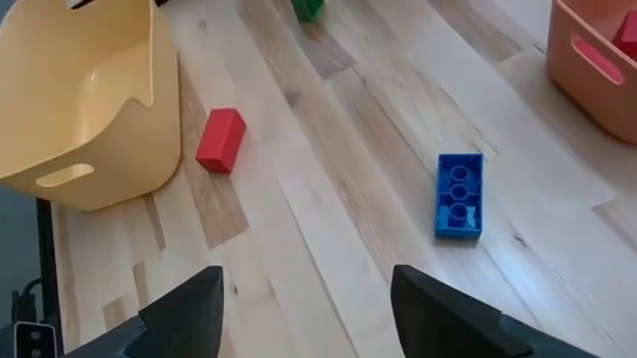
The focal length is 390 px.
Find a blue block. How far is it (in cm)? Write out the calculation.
Pixel: (461, 167)
Edge pixels: (458, 238), (460, 155)
Apparent span = √((460 − 458)² + (238 − 155)²) = 83 px
Physical span ≈ 6.7 cm
Distance from the camera = focal length × physical span ÷ apparent span = 390 × 6.7 ÷ 83 = 31.5 cm
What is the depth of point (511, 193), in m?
0.302
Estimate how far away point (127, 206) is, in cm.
44.3
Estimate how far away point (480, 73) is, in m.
0.348
